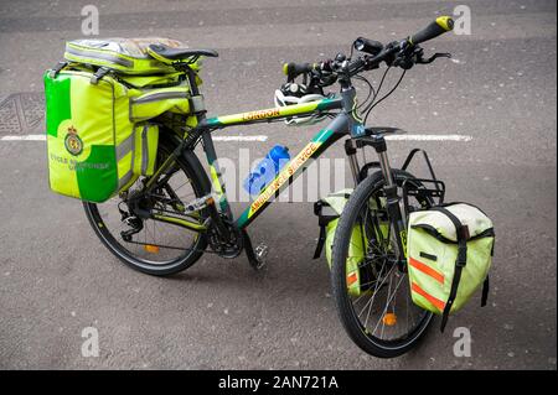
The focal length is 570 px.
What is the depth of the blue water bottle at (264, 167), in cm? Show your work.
Edges: (288, 148), (245, 191)
Real span ≈ 34.3 cm
Apparent span = √((288 − 245)² + (191 − 148)²) = 61 px
Distance from the camera = focal length × real span / apparent span = 570 × 34.3 / 61 = 320.5 cm
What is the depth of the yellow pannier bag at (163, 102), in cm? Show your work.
Edges: (129, 108), (189, 98)
Real span ≈ 32.9 cm
Apparent span = √((189 − 129)² + (108 − 98)²) = 61 px
Distance from the camera = focal length × real span / apparent span = 570 × 32.9 / 61 = 307.4 cm
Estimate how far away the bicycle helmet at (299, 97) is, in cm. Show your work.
Edges: (273, 97), (328, 97)
Real span ≈ 29.0 cm
Apparent span = 328 − 273 = 55 px
Distance from the camera = focal length × real span / apparent span = 570 × 29.0 / 55 = 300.5 cm
